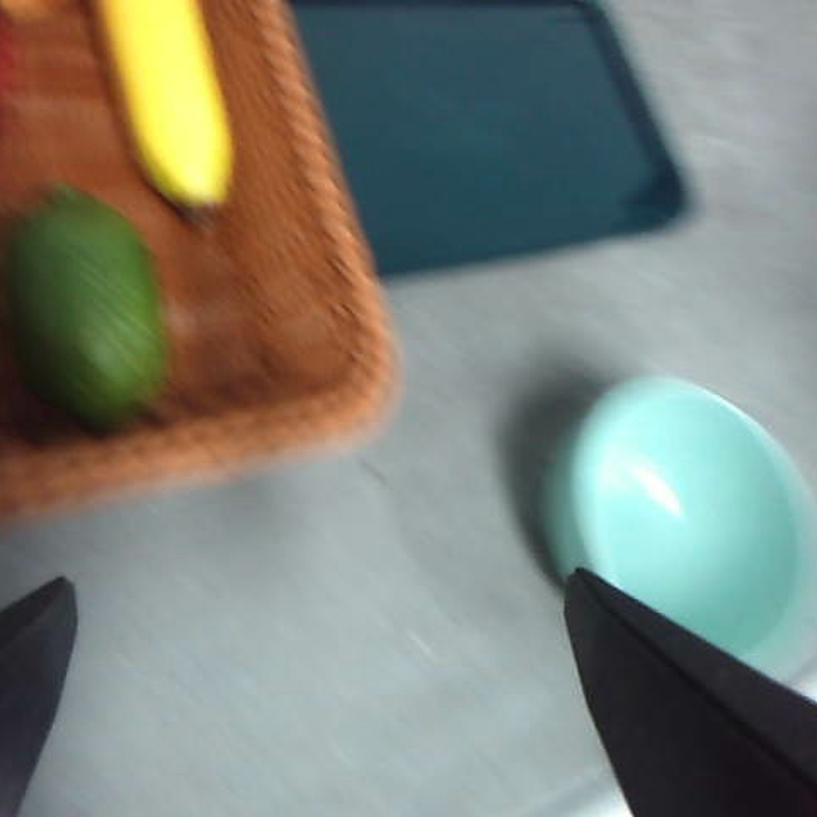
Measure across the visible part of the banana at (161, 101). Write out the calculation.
True span: about 4.1 cm
Endpoints: (124, 110), (220, 88)
Apparent span = sqrt((220 - 124)^2 + (110 - 88)^2) = 98 px
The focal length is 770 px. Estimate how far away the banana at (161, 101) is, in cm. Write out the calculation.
Depth = focal length * true span / apparent span = 770 * 4.1 / 98 = 32.2 cm
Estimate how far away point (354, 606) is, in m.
0.32
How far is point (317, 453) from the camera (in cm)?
33.3
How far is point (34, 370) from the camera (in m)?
0.27
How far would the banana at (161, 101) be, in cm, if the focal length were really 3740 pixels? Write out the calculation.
Depth = focal length * true span / apparent span = 3740 * 4.1 / 98 = 156.5 cm
